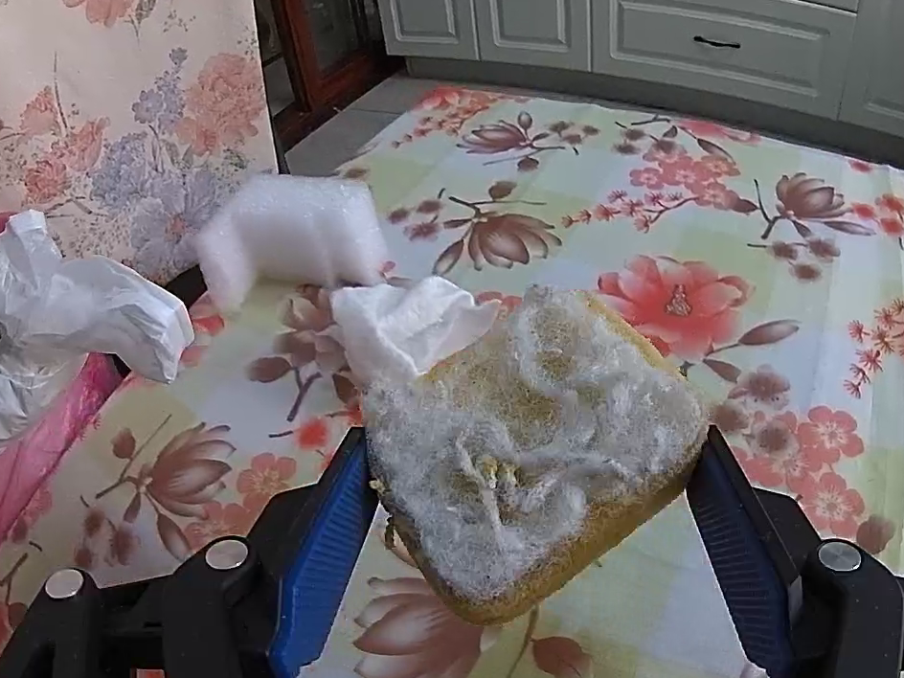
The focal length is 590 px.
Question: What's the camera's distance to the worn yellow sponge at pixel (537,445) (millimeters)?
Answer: about 103 mm

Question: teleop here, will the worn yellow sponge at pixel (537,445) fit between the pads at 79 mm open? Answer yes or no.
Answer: yes

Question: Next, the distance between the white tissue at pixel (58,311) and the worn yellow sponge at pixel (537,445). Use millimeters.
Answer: about 123 mm

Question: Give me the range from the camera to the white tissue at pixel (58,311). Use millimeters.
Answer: about 114 mm

